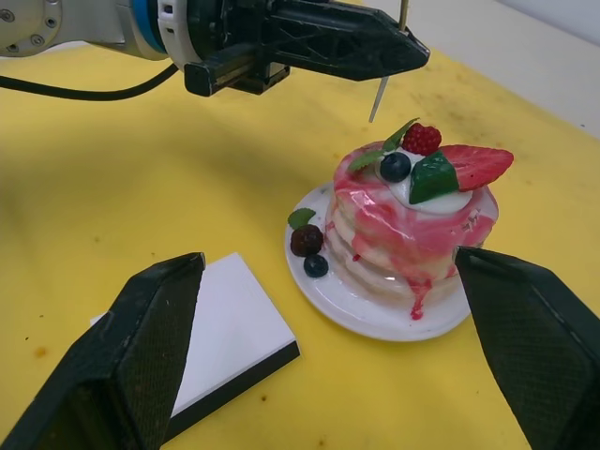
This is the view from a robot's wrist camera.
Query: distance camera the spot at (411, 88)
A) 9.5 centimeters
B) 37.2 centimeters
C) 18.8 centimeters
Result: B)
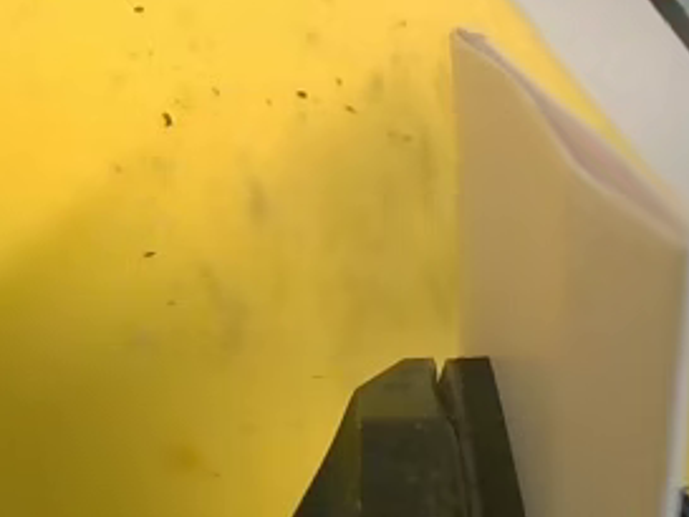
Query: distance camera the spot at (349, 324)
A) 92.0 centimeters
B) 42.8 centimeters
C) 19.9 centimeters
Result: C)
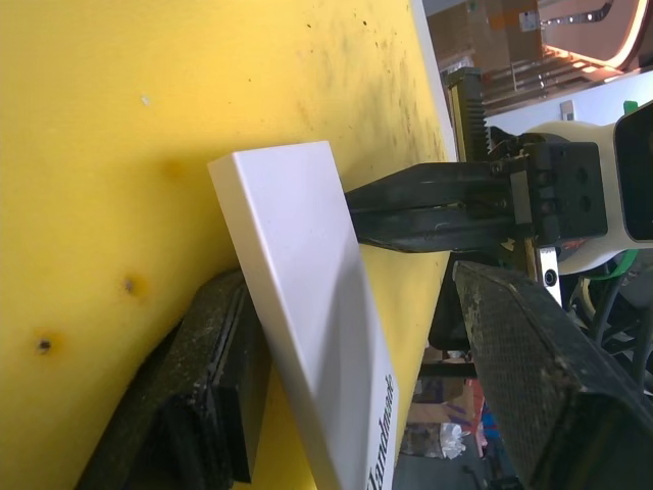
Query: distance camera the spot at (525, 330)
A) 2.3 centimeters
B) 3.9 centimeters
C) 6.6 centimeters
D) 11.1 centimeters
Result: C)
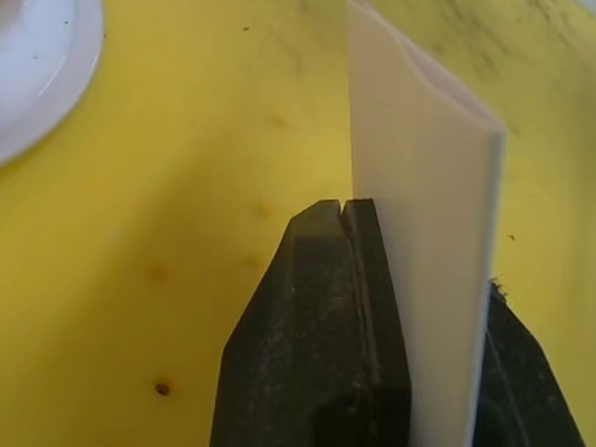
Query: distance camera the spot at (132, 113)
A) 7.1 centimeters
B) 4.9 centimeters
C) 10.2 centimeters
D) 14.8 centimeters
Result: D)
